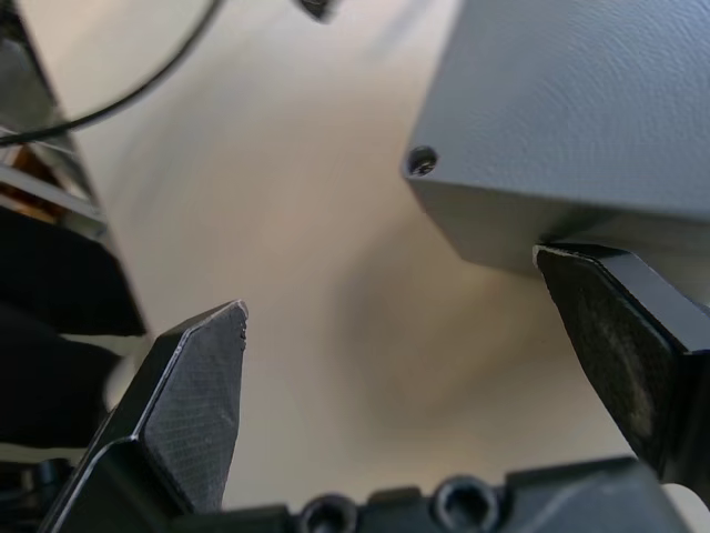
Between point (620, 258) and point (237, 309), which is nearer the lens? Point (620, 258)
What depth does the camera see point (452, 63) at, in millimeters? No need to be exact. 103 mm
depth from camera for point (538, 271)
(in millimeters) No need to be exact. 112 mm
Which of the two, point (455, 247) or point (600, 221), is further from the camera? Point (455, 247)
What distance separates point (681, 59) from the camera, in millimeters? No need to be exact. 83 mm
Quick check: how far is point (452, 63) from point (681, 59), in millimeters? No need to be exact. 46 mm
